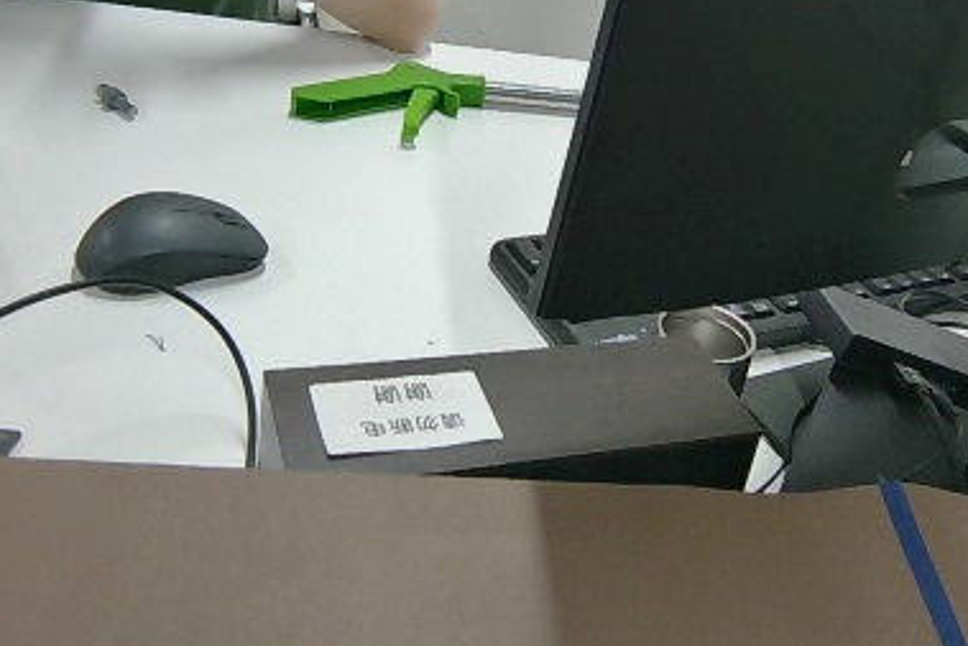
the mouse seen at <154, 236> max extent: 4 inches
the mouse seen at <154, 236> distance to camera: 27 inches
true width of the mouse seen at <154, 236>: 2 inches
